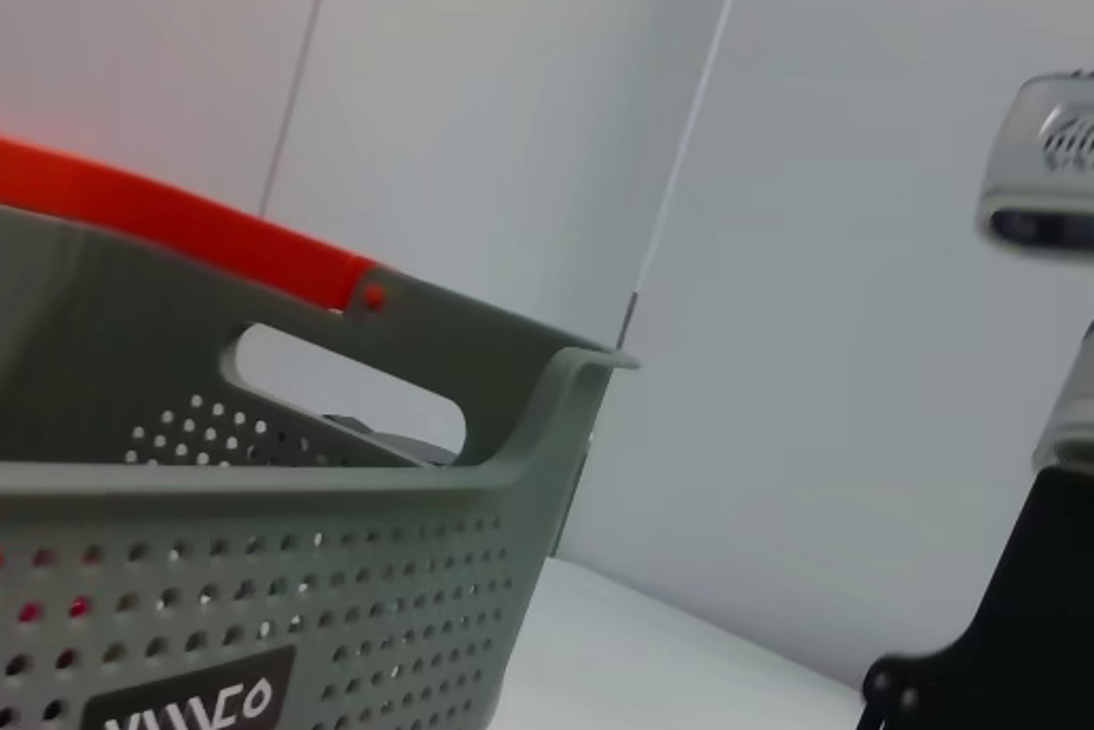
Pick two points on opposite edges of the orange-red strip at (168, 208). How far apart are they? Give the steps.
Physical span ~ 2.2 cm
Opposite edges: (158, 242), (175, 187)
Span in pixels = sqrt((175 - 158)**2 + (242 - 187)**2) = 58 px
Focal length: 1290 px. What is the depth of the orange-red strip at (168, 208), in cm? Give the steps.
Distance from the camera = focal length * physical span / span in pixels = 1290 * 2.2 / 58 = 48.9 cm
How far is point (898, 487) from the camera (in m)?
0.886
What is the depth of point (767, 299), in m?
0.915
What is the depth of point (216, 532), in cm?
25.7
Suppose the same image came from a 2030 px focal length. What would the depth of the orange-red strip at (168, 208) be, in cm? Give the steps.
Distance from the camera = focal length * physical span / span in pixels = 2030 * 2.2 / 58 = 77.0 cm
